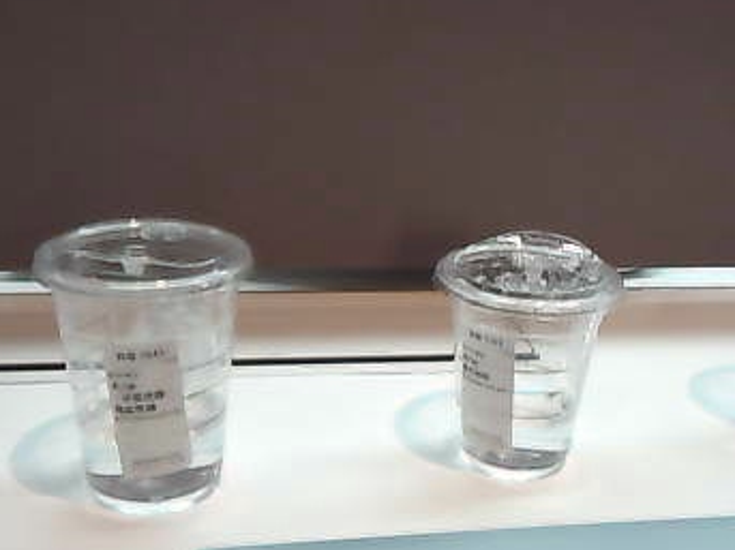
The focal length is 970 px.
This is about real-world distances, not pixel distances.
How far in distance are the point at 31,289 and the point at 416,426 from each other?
0.35 meters

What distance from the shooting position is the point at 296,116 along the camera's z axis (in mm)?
712

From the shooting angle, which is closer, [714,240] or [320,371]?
[320,371]

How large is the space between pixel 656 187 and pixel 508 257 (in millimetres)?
308

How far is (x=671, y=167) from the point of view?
0.76m

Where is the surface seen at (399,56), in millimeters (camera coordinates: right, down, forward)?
(23, -157, 702)

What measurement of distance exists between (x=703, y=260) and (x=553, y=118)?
0.599 ft

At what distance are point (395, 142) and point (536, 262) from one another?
25.8 centimetres

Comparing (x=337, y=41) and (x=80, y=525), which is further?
(x=337, y=41)

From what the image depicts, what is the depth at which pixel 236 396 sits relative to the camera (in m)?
0.59

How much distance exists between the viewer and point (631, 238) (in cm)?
77.6

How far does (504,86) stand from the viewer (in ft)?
2.35

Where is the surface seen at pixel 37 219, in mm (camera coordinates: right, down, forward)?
(-240, -40, 724)

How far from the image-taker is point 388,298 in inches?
30.19

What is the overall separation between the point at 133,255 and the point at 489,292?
16.8cm

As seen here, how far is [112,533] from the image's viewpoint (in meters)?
0.46

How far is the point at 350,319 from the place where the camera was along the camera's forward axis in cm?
71.9

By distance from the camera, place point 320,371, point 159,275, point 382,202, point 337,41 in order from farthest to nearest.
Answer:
point 382,202 → point 337,41 → point 320,371 → point 159,275

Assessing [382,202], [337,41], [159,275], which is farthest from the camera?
[382,202]

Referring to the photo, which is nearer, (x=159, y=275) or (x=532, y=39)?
(x=159, y=275)

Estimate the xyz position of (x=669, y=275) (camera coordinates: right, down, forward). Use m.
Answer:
(0.258, 0.000, 0.820)

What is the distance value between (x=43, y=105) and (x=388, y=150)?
244 millimetres

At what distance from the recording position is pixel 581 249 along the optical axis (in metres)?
0.51
